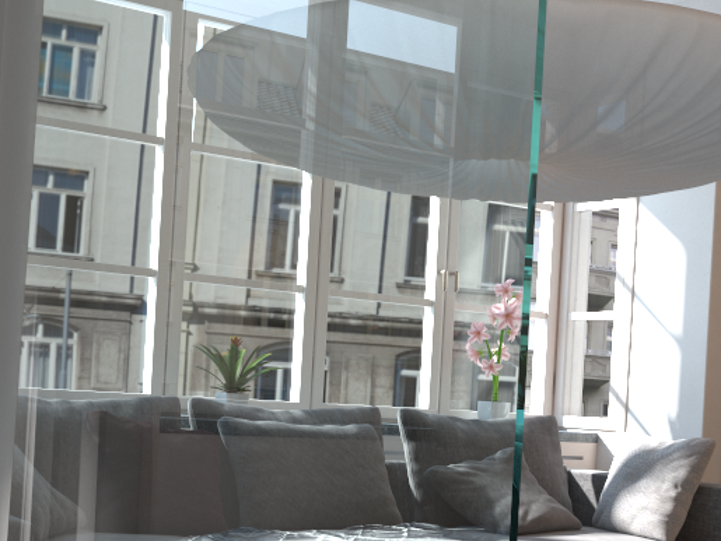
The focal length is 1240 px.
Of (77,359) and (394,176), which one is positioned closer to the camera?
(394,176)

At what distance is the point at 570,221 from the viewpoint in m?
6.13

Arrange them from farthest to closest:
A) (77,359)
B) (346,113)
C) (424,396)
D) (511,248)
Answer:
(77,359) → (346,113) → (424,396) → (511,248)

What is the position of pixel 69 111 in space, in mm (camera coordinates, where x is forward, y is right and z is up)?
(2019, -468, 254)

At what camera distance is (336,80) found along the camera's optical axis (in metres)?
1.32

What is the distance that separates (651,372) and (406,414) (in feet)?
15.1

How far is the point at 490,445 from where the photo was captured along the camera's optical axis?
1045 mm

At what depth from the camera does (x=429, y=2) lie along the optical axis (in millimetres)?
1192

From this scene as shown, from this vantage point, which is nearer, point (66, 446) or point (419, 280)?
point (419, 280)

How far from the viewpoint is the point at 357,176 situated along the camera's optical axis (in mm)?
1268

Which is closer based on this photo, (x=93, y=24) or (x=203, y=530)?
(x=203, y=530)

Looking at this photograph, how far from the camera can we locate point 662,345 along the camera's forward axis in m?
5.53

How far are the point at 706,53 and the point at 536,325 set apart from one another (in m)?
31.4

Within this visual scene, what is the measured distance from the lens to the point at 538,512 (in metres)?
4.60

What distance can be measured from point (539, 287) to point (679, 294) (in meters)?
28.3

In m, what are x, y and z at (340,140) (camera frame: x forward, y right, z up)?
(1.30, -0.02, 0.13)

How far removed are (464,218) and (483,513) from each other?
0.86 feet

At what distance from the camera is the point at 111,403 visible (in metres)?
1.76

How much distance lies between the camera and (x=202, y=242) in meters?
1.56

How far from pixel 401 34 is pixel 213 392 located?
0.51m

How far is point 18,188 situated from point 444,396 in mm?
1035

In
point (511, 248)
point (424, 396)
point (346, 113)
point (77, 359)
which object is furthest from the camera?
point (77, 359)

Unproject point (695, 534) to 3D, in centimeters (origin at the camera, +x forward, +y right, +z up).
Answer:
(474, 130, -103)
